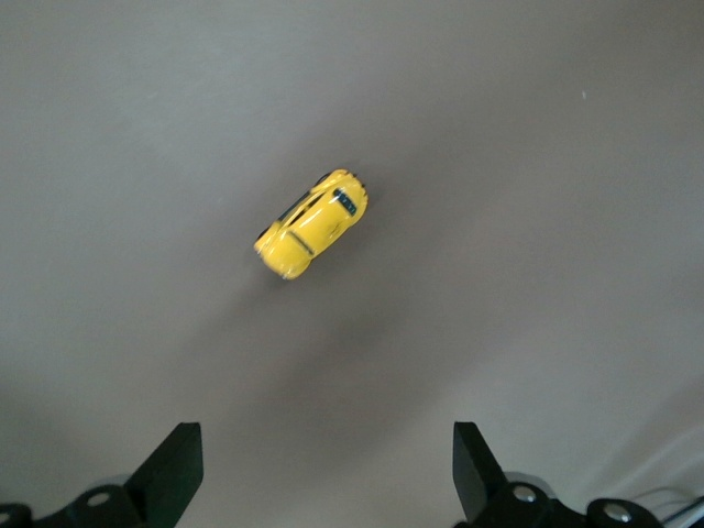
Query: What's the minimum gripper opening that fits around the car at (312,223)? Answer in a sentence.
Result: The car at (312,223) measures 4.6 centimeters across.
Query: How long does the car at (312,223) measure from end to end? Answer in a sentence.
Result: In the real world, the longest dimension of the car at (312,223) is about 10.4 centimeters.
